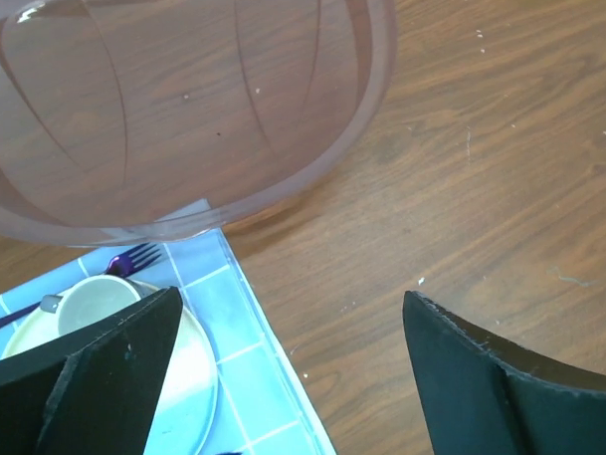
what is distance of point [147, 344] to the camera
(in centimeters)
Roughly 11.8 cm
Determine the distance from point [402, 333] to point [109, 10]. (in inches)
Roughly 19.3 in
